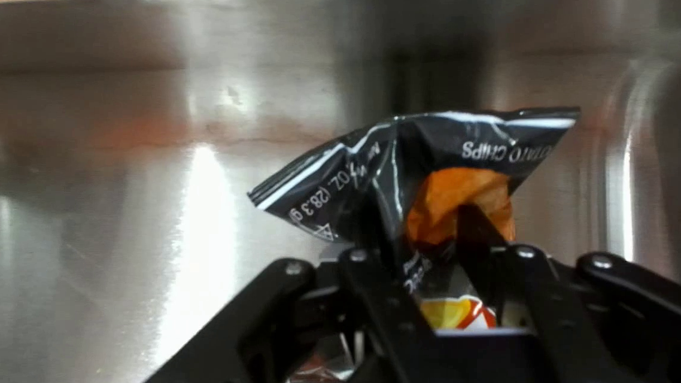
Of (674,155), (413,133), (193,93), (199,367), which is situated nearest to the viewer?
(199,367)

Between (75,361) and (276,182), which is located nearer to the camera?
(276,182)

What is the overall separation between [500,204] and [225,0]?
114 millimetres

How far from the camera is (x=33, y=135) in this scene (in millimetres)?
231

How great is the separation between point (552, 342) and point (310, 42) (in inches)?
5.51

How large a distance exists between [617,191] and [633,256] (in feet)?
0.10

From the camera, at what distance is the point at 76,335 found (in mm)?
228

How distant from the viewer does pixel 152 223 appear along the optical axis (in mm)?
225

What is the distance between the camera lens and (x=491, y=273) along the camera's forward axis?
138mm

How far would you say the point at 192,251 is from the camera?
0.729 feet

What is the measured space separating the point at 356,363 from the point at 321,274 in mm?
28

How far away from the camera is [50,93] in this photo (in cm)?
22.6

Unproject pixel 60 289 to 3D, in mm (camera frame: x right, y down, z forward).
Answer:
(-147, 52, 230)

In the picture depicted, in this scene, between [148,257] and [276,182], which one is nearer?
[276,182]

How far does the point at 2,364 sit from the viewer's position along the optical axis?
0.23m

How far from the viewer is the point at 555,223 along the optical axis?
7.96 inches

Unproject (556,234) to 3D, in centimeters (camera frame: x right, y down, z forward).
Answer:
(9.9, 2.0, 20.2)

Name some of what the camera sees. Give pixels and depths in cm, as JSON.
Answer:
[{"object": "snack pack", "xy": [420, 182], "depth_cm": 14.7}]
